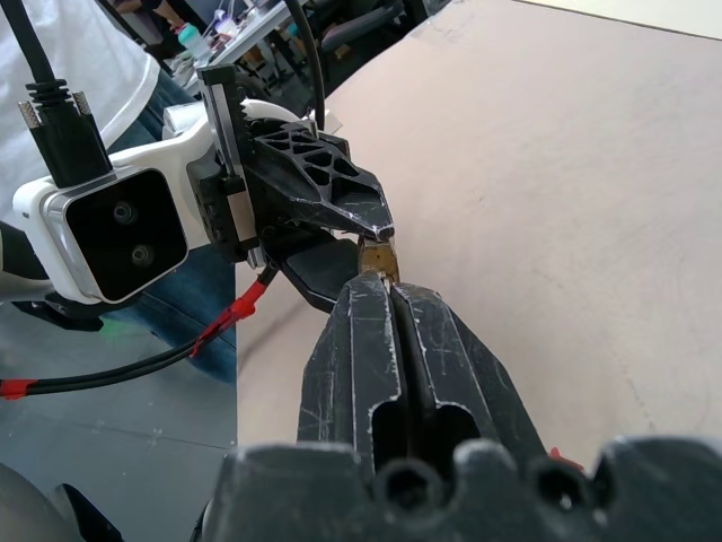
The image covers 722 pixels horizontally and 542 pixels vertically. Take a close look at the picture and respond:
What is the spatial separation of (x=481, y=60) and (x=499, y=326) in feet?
1.044

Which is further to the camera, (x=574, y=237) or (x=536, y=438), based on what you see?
(x=574, y=237)

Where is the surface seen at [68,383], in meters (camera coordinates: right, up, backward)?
(-0.181, -0.070, -0.278)

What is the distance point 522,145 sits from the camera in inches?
12.45

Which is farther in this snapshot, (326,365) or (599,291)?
(599,291)

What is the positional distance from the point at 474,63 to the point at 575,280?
12.07 inches

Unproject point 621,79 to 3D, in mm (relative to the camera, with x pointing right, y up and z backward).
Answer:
(181, 131, -301)

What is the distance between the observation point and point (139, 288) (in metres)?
0.154

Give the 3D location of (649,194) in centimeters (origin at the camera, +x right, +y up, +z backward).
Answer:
(15.3, 4.0, -23.0)

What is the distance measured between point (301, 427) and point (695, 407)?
169 millimetres

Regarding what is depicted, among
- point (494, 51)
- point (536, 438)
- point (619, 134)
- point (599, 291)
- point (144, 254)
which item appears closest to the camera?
point (536, 438)

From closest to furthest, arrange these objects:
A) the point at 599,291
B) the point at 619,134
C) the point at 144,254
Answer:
1. the point at 144,254
2. the point at 599,291
3. the point at 619,134

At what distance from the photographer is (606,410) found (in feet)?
0.589

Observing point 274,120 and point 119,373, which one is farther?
point 119,373

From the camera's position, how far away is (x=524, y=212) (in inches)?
10.81

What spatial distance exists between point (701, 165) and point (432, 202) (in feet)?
0.528

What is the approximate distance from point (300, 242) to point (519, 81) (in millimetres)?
291

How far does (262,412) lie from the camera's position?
0.294 metres

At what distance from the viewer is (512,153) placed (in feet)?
1.041

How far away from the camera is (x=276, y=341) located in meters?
0.332

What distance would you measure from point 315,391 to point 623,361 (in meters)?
0.170

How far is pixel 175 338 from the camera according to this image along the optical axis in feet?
2.315

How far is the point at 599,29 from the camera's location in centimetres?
35.2
